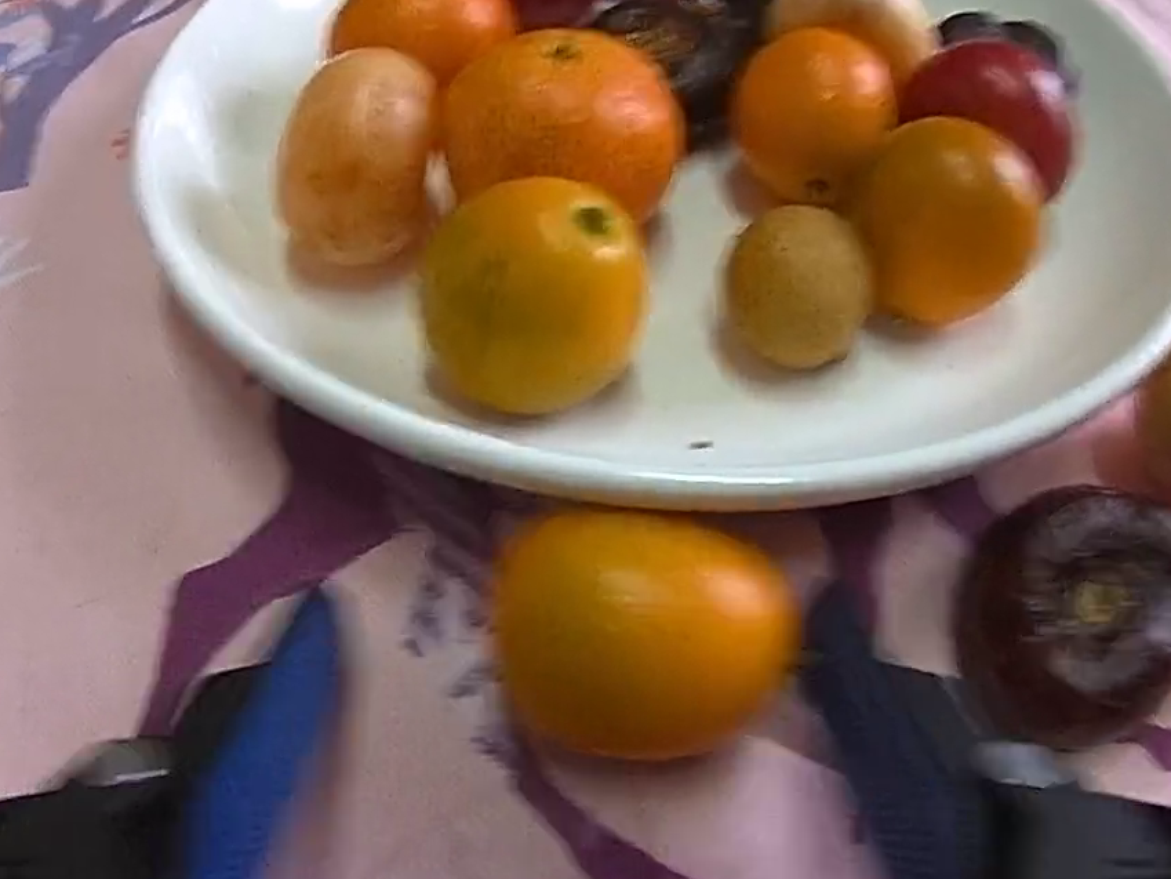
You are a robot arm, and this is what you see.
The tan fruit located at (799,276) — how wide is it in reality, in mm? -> About 26 mm
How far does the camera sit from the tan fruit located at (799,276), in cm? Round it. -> About 14 cm
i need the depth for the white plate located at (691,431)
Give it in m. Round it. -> About 0.14 m
